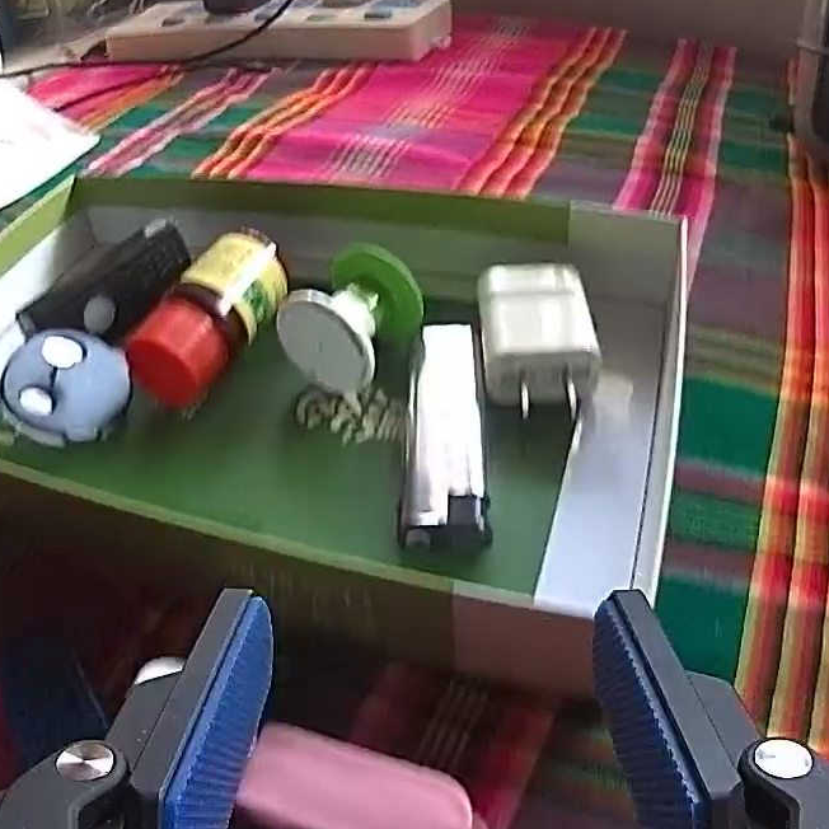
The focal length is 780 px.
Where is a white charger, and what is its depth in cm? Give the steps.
Position in the image: (539, 336)
Edge pixels: (480, 340), (596, 332)
Apparent size = √((596 - 480)² + (340 - 332)²) = 116 px
Physical size ≈ 3.3 cm
Distance from the camera = focal length · physical size / apparent size = 780 · 3.3 / 116 = 22.2 cm
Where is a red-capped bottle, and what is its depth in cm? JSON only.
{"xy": [209, 317], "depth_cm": 22.6}
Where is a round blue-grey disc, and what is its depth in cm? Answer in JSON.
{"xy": [62, 387], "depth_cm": 21.9}
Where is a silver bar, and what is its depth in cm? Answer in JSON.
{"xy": [446, 450], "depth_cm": 20.2}
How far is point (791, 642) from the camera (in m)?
0.17
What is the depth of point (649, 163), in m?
0.34
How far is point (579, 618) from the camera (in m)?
0.14
